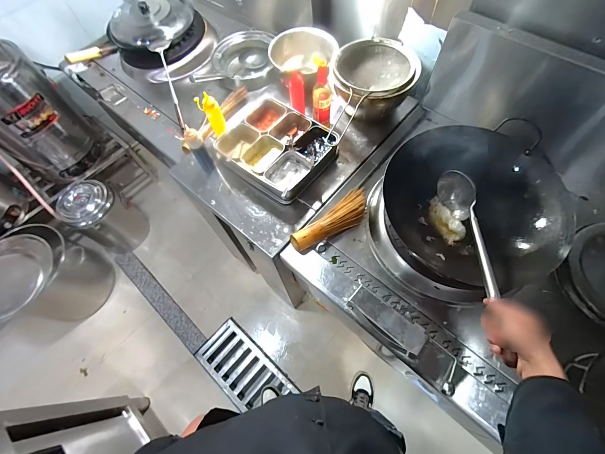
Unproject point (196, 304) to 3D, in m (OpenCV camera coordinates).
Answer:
(-0.554, 0.405, 1.511)

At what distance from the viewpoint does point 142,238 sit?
1645mm

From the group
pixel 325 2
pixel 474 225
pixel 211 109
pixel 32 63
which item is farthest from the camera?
pixel 32 63

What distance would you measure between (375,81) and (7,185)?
1.786 meters

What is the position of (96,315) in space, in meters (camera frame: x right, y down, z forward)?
(-1.065, 0.455, 1.498)

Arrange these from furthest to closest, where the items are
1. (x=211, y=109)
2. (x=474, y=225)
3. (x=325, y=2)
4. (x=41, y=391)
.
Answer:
(x=41, y=391) → (x=325, y=2) → (x=211, y=109) → (x=474, y=225)

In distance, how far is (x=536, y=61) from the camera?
89.8cm

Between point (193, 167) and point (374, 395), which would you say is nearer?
point (193, 167)

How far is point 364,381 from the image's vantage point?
1.288 meters

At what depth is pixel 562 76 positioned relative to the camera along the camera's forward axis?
2.846ft

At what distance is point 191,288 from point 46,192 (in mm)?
855

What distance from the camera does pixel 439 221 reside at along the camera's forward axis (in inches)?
32.68

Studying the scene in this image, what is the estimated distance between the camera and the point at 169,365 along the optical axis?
1405 mm

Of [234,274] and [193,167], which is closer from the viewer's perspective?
[193,167]

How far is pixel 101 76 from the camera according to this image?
4.042 ft

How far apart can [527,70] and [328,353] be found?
134.6 centimetres

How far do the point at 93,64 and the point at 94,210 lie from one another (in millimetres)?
665

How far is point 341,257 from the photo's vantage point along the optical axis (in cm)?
87.4

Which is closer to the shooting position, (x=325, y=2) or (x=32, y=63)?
(x=325, y=2)

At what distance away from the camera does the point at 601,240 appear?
2.536 feet

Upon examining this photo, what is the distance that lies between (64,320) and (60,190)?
25.21 inches

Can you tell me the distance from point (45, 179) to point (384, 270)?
1642 millimetres

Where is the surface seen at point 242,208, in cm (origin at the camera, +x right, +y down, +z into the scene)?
(-18.3, -5.7, 89.3)
